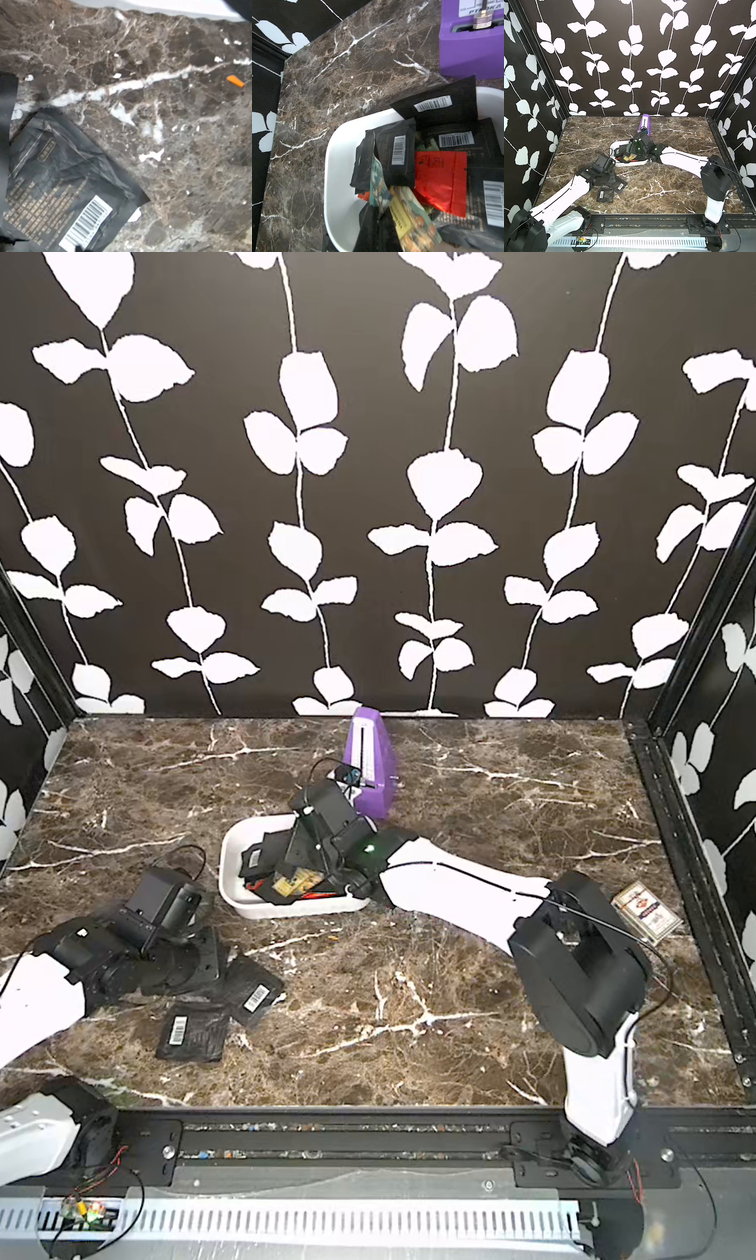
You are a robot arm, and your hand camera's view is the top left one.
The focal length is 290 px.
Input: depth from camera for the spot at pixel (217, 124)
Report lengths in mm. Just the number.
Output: 226
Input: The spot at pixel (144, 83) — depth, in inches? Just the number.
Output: 7.5
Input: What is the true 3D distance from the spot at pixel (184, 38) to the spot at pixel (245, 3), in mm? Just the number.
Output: 75
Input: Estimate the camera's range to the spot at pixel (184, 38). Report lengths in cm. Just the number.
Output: 20.1
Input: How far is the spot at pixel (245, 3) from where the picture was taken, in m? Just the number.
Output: 0.127
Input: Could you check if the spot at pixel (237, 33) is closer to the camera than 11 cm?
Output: no
